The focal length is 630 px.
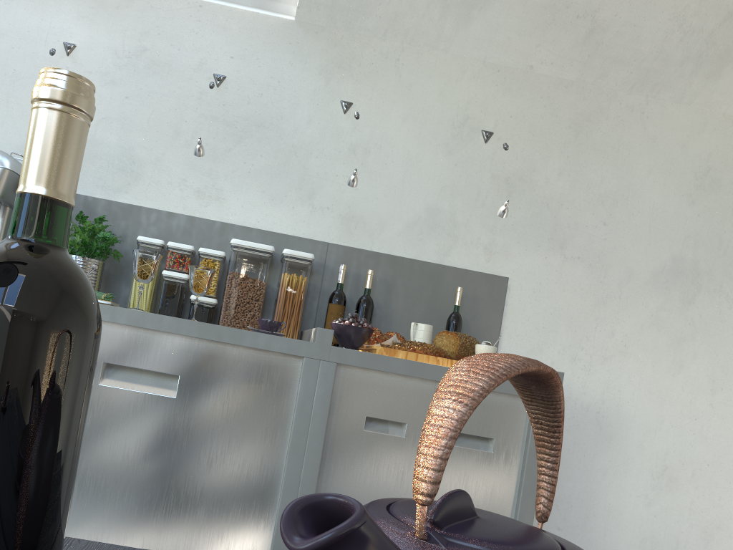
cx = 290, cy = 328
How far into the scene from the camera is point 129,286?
2488 mm

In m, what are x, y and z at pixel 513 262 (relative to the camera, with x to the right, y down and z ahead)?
(0.94, -0.28, 2.62)

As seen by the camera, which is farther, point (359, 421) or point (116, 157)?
point (116, 157)

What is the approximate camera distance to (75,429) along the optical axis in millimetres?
359

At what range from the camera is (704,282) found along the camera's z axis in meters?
2.68

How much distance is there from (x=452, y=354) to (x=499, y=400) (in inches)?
9.4

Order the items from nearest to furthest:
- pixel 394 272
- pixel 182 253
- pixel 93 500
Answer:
1. pixel 93 500
2. pixel 182 253
3. pixel 394 272

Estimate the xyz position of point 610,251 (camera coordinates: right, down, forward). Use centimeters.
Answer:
(137, -33, 266)

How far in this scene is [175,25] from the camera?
8.34ft

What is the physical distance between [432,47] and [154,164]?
49.5 inches

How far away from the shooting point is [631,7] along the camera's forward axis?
245 cm

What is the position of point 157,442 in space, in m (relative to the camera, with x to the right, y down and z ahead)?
(-0.42, 0.35, 1.95)

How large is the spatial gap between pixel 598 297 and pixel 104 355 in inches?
79.5

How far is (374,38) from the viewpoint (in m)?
2.60

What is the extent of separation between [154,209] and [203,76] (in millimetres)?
582

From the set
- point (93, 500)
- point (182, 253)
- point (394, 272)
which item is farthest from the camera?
point (394, 272)

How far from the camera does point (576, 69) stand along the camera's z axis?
2630 millimetres

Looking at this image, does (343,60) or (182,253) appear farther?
(343,60)

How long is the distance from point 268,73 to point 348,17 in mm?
402

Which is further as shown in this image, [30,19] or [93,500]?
[30,19]

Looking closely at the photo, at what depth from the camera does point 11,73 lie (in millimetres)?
2487

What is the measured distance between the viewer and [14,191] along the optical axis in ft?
7.18

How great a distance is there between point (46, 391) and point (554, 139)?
2.77m
